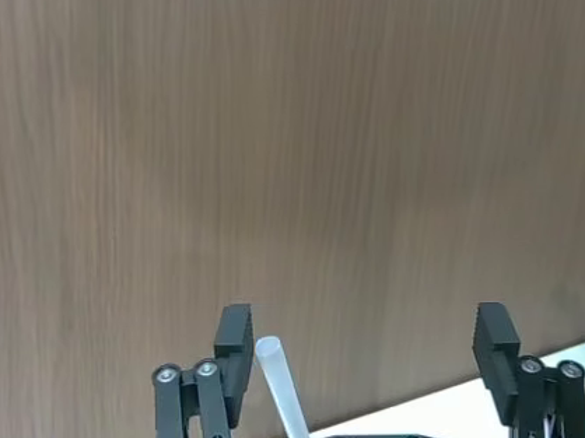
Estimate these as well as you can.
Prompt: distance camera the surface at [440, 219]
A) 0.451 m B) 0.686 m
Response: A

Prompt: distance camera the surface at [140, 374]
A) 0.247 m B) 0.362 m
Response: B

Prompt: distance camera the surface at [263, 177]
A) 0.234 m B) 0.364 m C) 0.151 m D) 0.564 m
Response: B

Prompt: distance camera the surface at [163, 414]
A) 0.302 m B) 0.064 m C) 0.139 m
Response: C

Prompt: distance camera the surface at [433, 3]
A) 0.701 m B) 0.389 m C) 0.120 m D) 0.216 m
Response: B

